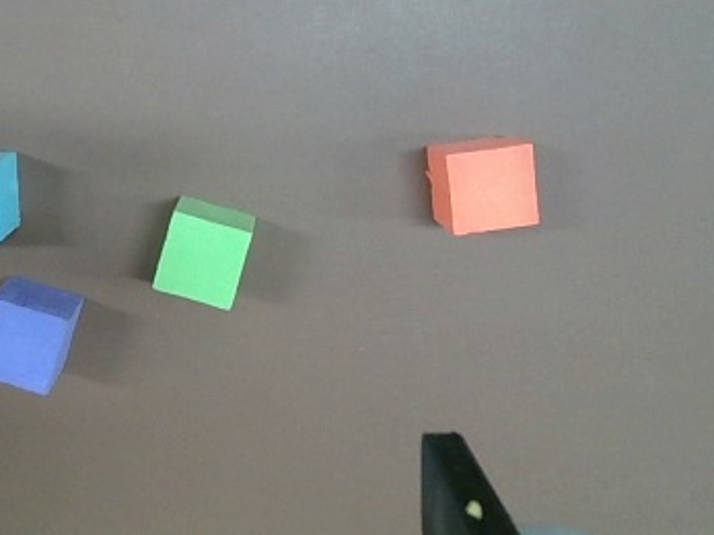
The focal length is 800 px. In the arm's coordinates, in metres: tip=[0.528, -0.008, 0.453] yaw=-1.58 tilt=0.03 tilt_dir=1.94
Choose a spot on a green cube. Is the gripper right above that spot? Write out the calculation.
Green cube: at (202, 254)
Where the gripper would land: (240, 157)
Error right in the picture ≈ -0.026 m
Error up in the picture ≈ -0.061 m
Picture right, in the arm's axes = (cos(yaw), sin(yaw)) = (cos(-1.58), sin(-1.58)) = (-0.009, -1.000)
Picture up, in the arm's axes = (-sin(yaw), cos(yaw)) = (1.000, -0.009)
Move = error right × picture right + error up × picture up = -0.026 × (-0.009, -1.000) + (-0.061) × (1.000, -0.009) = (-0.061, 0.027) m
Target = tip + move = (0.528, -0.008) + (-0.061, 0.027) = (0.467, 0.019) m
Length of the move = √((-0.061)² + 0.027²) = 0.067 m
Lined up (within 0.02 m)? 0.067 ≥ 0.02, so no
